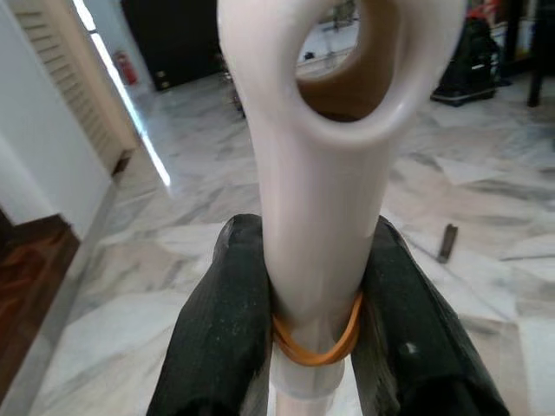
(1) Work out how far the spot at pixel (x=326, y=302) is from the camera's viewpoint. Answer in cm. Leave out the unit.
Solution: 6.7
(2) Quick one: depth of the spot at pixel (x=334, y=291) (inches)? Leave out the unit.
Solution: 2.6
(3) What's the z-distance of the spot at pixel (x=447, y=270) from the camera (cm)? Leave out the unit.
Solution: 104.7
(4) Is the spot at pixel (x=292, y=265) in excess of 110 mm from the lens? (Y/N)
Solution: N.
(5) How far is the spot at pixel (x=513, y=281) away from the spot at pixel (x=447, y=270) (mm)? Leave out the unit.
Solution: 167
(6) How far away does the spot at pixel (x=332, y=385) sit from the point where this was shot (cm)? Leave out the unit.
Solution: 10.9
